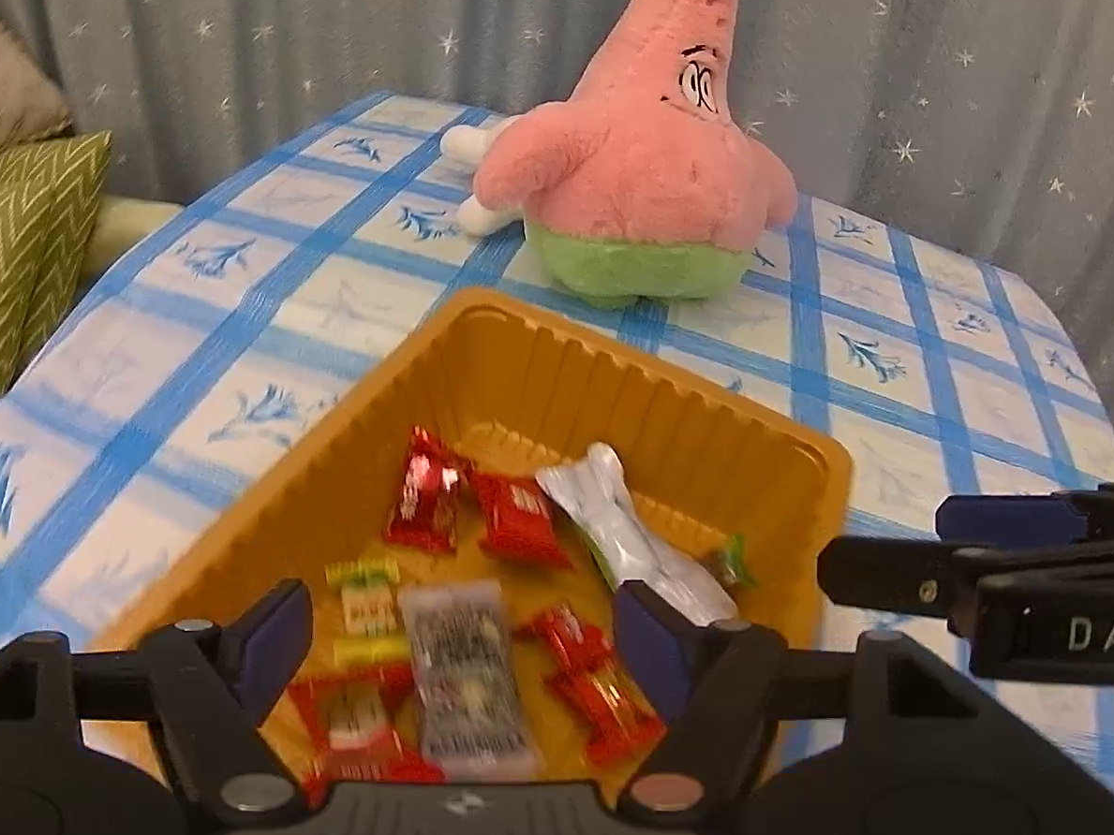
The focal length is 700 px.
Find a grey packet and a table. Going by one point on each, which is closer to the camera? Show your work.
Grey packet: pixel (468, 673), depth ≈ 25.3 cm
Table: pixel (201, 355), depth ≈ 39.9 cm
Compare the depths: 25.3 < 39.9
Closer to the camera: grey packet
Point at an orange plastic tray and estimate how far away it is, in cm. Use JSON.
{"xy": [810, 476], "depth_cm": 29.5}
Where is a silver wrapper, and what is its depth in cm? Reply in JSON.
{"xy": [623, 533], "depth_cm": 30.3}
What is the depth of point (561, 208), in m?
0.395
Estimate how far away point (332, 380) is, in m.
0.393
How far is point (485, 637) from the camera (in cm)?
26.5
